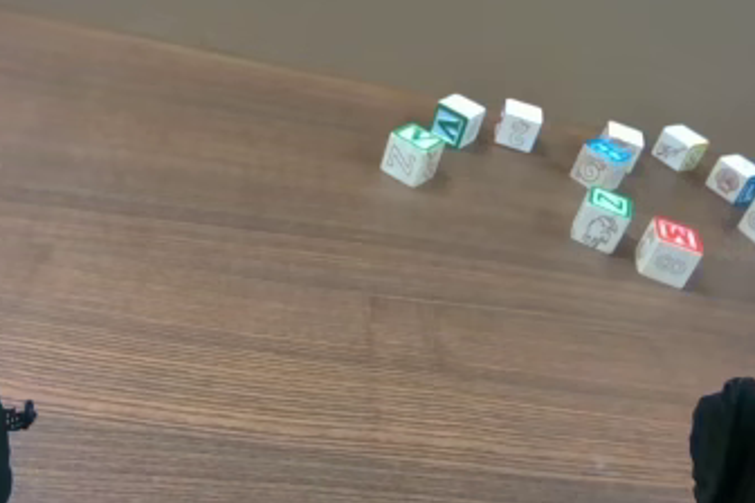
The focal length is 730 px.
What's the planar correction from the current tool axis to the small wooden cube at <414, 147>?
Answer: Right by 0.034 meters, down by 0.136 meters
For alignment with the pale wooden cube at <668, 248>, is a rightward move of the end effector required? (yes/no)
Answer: Yes
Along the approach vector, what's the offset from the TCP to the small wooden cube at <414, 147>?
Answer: About 0.379 meters
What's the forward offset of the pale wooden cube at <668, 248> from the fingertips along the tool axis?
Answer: About 0.325 meters
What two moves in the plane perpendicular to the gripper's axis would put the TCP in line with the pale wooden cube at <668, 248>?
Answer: Right by 0.195 meters, down by 0.182 meters
